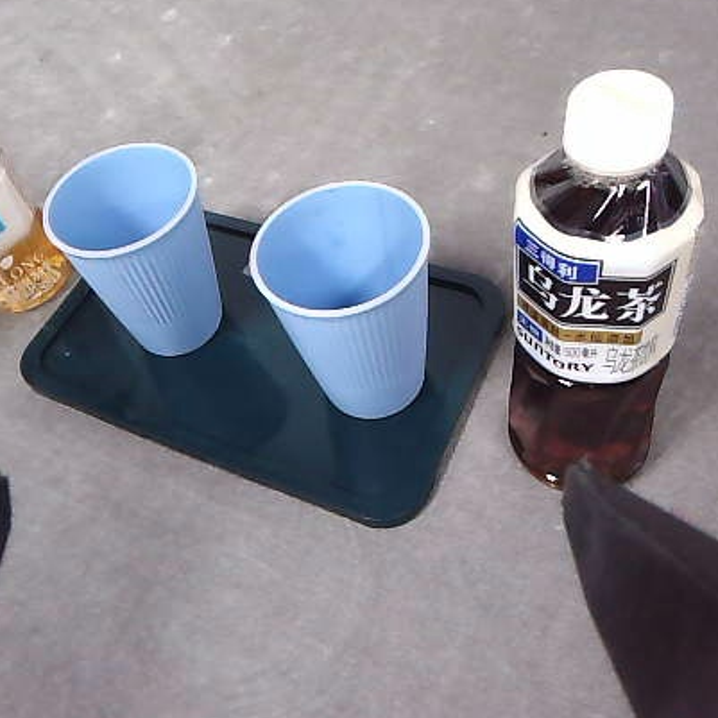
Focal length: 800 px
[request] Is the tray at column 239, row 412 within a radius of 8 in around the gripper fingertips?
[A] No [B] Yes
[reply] [A]
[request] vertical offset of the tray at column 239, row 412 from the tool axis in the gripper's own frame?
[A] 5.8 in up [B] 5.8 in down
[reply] [B]
